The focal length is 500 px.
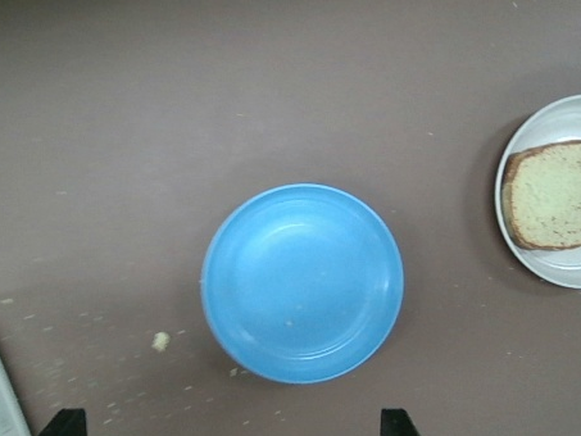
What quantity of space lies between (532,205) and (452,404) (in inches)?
8.90

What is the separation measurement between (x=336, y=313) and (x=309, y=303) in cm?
3.0

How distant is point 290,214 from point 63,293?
9.46 inches

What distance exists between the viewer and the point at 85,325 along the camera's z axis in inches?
19.21

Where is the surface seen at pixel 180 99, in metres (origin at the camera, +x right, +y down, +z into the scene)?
(-0.110, -0.118, 0.491)

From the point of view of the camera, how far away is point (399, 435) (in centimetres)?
12.9

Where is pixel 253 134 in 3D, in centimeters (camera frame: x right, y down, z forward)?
(-3.8, -8.4, 50.1)

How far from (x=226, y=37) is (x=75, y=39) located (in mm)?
147

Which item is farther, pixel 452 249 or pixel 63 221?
pixel 452 249

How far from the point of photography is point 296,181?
0.51 metres

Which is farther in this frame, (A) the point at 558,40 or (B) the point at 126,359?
(A) the point at 558,40

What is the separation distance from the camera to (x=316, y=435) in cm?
52.0

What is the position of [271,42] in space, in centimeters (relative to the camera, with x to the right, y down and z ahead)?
(-2.0, -17.5, 50.0)

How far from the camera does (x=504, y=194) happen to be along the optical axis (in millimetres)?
514

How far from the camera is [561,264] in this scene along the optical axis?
0.53 meters

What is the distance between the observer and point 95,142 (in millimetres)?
483

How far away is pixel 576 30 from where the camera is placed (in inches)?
21.14

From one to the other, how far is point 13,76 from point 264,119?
0.25m

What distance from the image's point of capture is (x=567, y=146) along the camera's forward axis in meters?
0.52

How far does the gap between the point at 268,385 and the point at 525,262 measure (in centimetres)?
29.1

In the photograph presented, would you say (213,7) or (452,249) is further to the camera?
(452,249)
